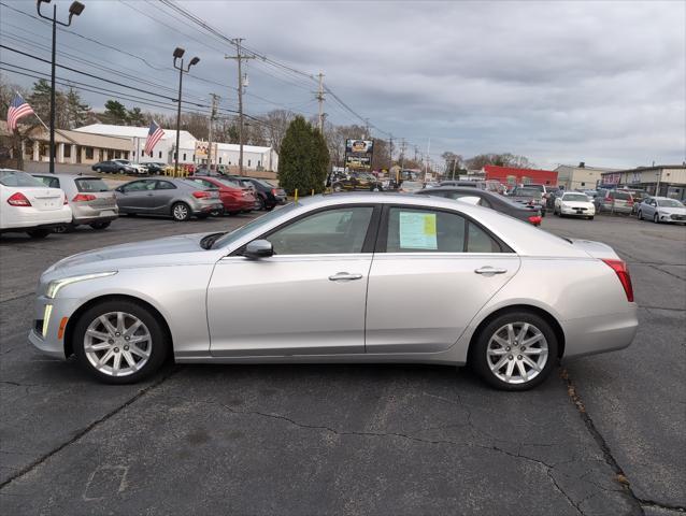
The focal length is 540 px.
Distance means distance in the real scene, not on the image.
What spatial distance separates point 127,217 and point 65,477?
17398 millimetres

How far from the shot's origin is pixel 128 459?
10.2 ft

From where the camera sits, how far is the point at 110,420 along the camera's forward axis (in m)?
3.57

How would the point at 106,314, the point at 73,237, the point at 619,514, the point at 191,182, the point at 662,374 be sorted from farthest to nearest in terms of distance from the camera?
the point at 191,182, the point at 73,237, the point at 662,374, the point at 106,314, the point at 619,514

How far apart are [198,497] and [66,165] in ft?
228

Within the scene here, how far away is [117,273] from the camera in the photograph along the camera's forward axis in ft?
13.1

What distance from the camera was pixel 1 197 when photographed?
10625 millimetres

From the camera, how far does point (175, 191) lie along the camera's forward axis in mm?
18500

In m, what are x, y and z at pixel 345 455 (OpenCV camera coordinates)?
(0.02, 1.18, 3.24)

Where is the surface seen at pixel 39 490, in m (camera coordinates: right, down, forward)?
(-1.57, 1.20, 2.79)

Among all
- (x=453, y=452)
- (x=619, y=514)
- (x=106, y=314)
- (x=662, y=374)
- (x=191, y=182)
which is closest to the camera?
(x=619, y=514)

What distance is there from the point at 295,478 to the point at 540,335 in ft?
7.26

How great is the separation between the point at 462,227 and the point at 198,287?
2085 mm

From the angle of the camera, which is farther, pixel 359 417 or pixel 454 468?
pixel 359 417

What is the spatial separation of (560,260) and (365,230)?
1549 mm

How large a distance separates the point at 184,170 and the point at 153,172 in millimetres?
6207

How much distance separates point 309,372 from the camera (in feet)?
14.9

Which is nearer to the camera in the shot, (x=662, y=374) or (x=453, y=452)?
(x=453, y=452)

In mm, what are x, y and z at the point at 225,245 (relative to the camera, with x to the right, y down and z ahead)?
(-911, -96, 4195)

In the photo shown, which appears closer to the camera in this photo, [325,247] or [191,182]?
[325,247]

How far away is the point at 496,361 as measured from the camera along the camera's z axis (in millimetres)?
4211

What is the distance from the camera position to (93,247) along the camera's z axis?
1102 cm

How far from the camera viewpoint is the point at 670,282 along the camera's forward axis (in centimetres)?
1004
